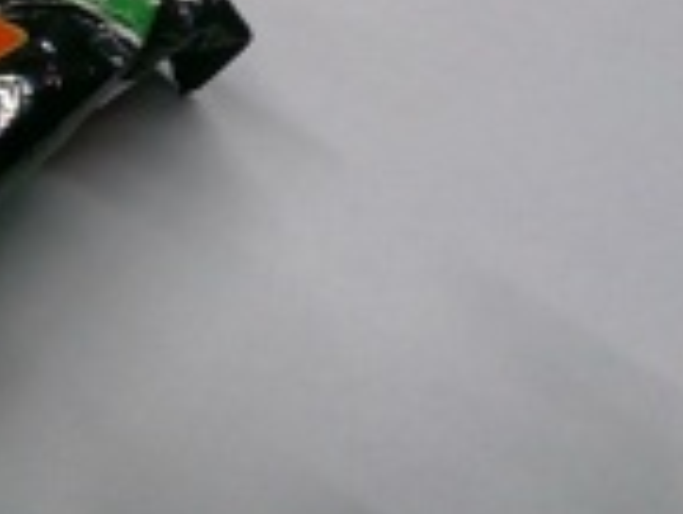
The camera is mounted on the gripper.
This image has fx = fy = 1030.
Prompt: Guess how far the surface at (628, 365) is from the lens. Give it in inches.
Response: 6.0 in

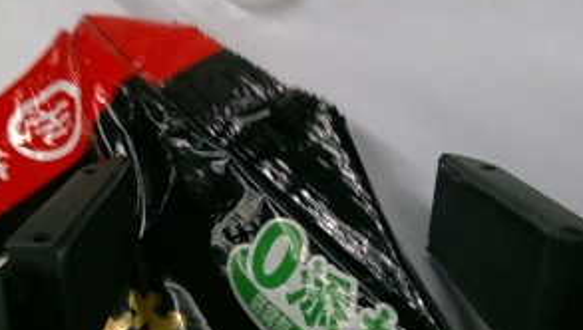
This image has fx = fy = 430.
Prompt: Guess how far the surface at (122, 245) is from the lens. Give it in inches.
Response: 3.0 in

